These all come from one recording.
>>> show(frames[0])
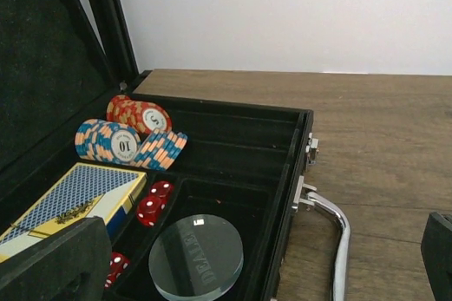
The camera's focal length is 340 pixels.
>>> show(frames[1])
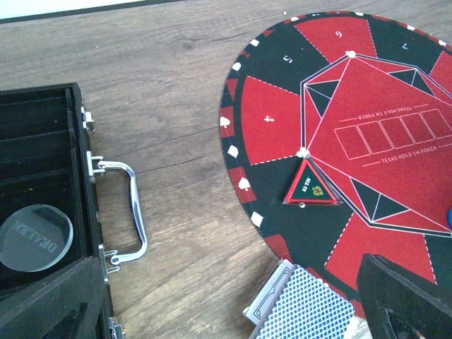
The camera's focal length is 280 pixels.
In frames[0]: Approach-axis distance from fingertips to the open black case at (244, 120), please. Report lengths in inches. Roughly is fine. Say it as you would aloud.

nine inches

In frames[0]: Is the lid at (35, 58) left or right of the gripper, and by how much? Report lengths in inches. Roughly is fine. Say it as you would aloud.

left: seven inches

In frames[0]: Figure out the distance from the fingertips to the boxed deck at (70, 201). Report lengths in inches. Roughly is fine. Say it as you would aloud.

eight inches

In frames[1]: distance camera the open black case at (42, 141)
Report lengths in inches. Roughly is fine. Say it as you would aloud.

eleven inches

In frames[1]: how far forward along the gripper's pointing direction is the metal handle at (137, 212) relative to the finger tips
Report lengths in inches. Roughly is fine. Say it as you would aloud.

six inches

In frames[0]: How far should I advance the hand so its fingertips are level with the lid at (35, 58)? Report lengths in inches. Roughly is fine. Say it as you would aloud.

eight inches

